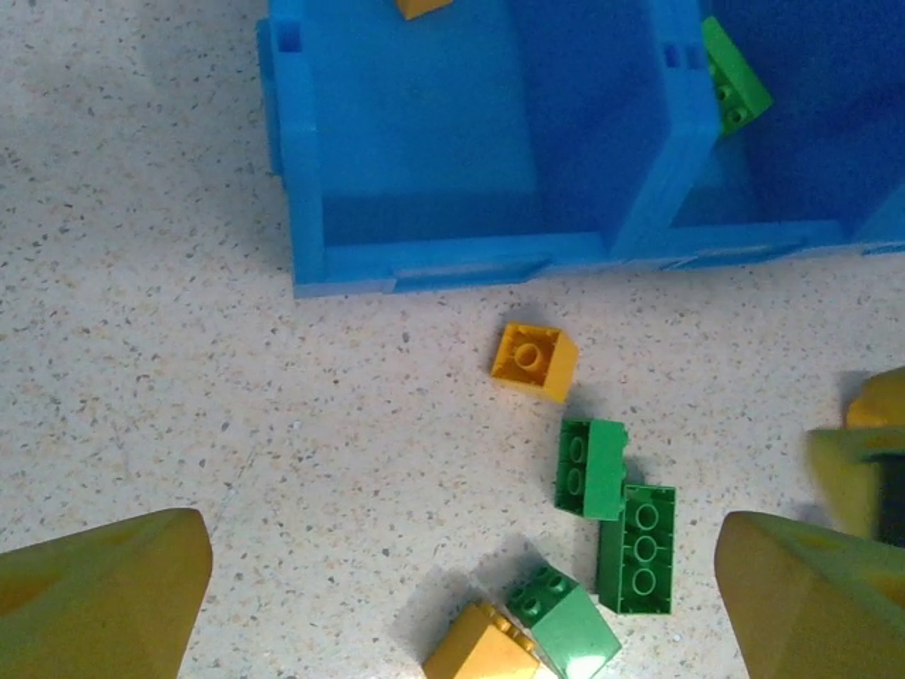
For the green brick at (637, 543) versus the yellow lego at (535, 361) in the camera frame, the vertical direction is down.
To reach the horizontal middle of the picture, the green brick at (637, 543) must slide left.
